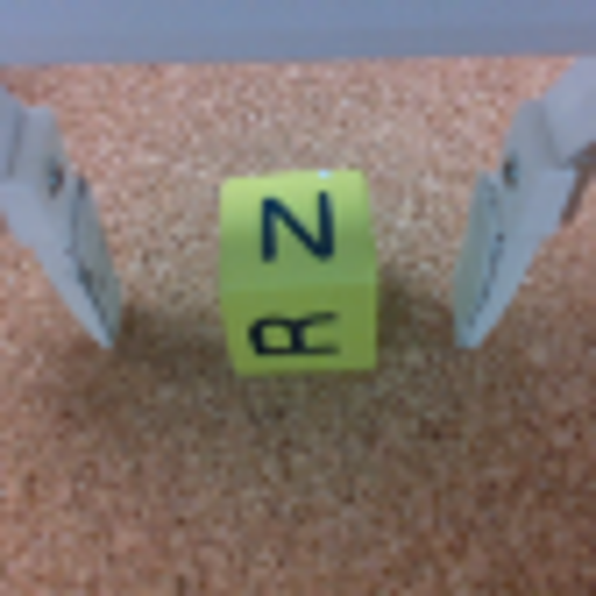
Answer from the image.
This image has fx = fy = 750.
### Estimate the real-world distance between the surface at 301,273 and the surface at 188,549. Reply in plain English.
approx 0.061 m

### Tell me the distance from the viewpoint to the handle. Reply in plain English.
I don't see any handle in this image.

